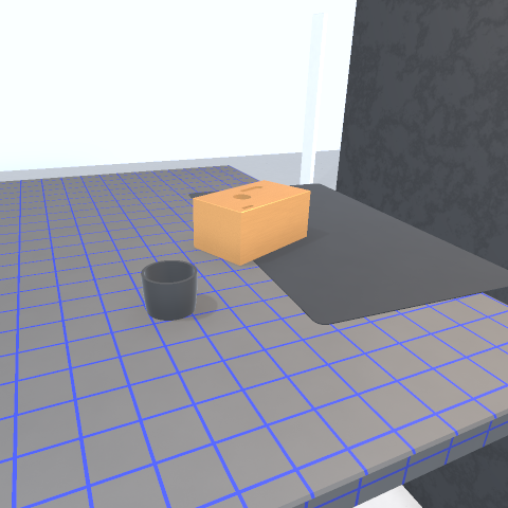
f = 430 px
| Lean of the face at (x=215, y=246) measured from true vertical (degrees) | 0 |
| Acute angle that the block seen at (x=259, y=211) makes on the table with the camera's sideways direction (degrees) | 49 |
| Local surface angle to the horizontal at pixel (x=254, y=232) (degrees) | 90 |
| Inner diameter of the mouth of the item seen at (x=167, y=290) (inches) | 1.9 |
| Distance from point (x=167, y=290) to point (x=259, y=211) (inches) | 7.0 |
